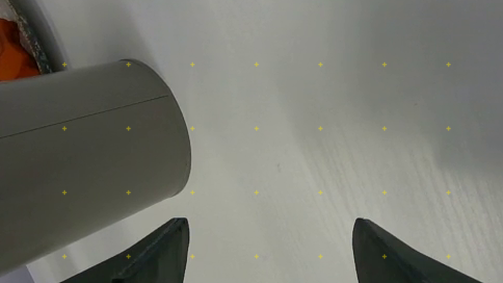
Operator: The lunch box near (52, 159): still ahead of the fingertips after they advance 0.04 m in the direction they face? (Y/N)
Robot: Y
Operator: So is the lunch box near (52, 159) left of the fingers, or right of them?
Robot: left
